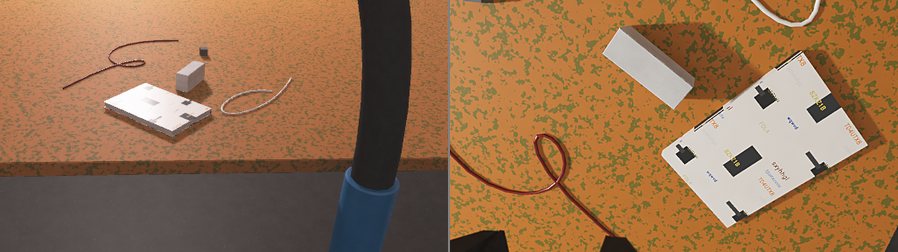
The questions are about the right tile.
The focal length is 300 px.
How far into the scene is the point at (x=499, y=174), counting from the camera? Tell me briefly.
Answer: 0.402m.
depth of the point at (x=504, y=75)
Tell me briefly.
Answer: The point at (x=504, y=75) sits about 0.351m away.
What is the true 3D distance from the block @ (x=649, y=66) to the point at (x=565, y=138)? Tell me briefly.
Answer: Roughly 0.157m in a straight line.
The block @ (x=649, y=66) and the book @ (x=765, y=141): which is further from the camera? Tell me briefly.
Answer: I think the book.
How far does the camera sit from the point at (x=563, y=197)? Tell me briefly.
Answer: 0.405m or so.
